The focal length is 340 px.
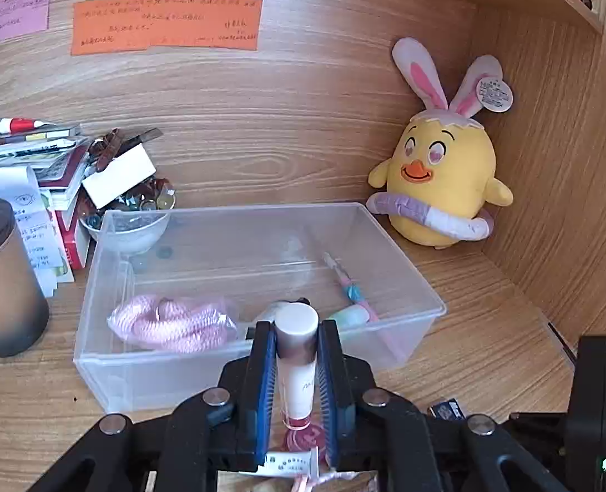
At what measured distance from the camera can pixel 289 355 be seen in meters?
0.119

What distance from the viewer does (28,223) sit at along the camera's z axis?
236 mm

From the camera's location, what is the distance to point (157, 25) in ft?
0.913

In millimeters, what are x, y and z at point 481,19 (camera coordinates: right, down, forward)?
(266, -335, 370)

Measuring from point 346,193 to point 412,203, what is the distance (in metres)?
0.147

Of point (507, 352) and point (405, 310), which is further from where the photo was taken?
point (507, 352)

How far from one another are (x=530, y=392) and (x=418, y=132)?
1.078 feet

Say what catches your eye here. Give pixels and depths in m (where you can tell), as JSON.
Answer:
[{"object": "clear plastic box", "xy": [143, 381]}, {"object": "rose cap", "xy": [296, 323], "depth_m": 0.117}, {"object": "yellow plush chick", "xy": [443, 187], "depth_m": 0.371}]

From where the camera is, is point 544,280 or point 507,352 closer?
point 507,352

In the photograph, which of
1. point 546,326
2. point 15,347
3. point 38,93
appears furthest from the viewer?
point 546,326

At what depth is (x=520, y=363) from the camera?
0.961 ft

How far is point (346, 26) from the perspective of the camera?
1.152 feet

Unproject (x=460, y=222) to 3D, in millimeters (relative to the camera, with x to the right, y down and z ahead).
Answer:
(180, -27, 358)

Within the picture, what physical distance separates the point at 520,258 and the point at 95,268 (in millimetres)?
480

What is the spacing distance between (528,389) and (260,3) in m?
0.494

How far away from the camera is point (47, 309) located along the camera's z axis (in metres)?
0.246

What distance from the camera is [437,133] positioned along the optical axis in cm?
37.4

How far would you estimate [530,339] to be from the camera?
0.323m
